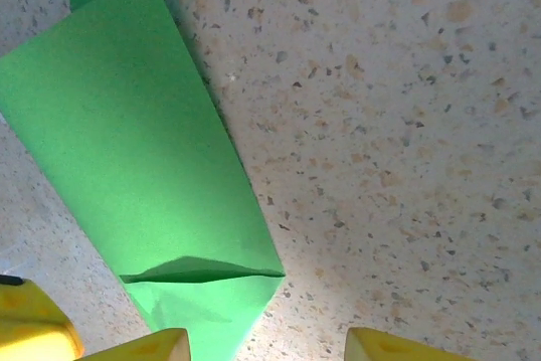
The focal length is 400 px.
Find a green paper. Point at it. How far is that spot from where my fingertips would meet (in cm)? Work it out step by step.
Where the fingertips would meet: at (266, 348), depth: about 9.3 cm
Green paper: at (104, 97), depth: about 13.5 cm
Forward = object depth - fingertip depth = 13.5 - 9.3 = 4.2 cm
Right of the fingertips: about -5.5 cm
Down from the fingertips: about -7.1 cm
Distance = sqrt(forward^2 + right^2 + down^2) = sqrt(4.2^2 + (-5.5)^2 + (-7.1)^2) = 9.9 cm
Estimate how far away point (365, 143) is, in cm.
10.1
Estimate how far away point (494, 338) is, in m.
0.106
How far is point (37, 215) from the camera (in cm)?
25.5
